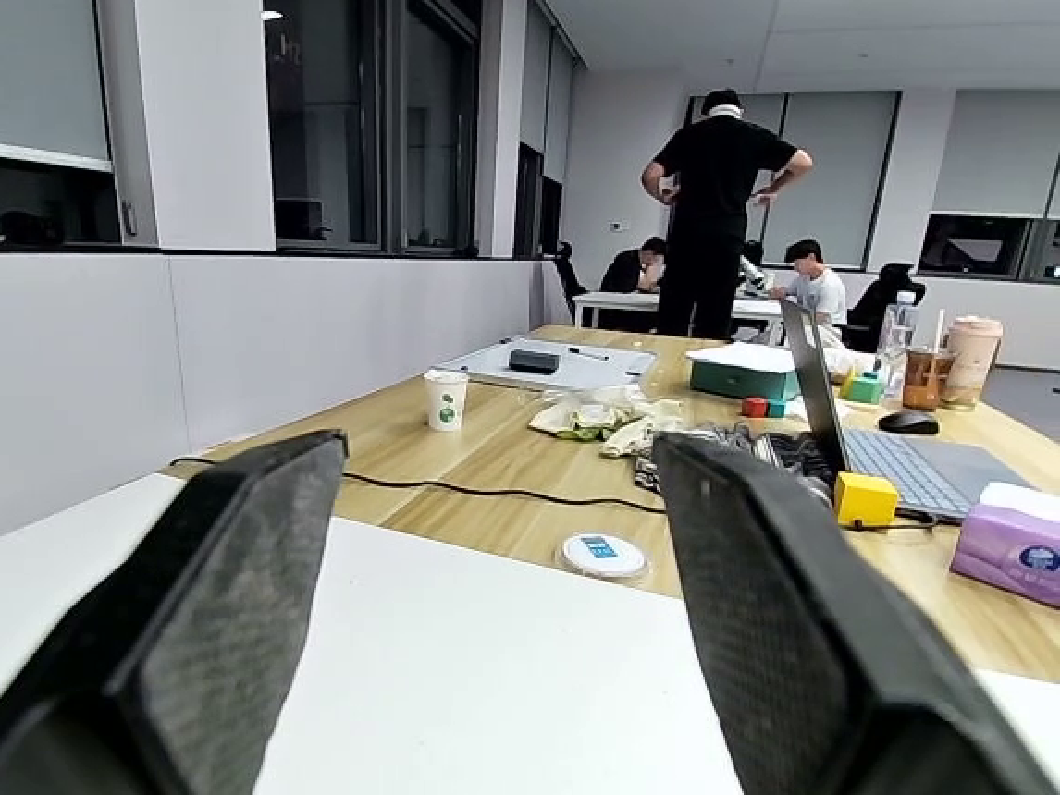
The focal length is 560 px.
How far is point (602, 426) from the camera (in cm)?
83.4
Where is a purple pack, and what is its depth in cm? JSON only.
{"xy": [1009, 546], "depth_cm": 49.3}
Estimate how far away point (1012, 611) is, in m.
0.463
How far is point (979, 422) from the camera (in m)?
0.988
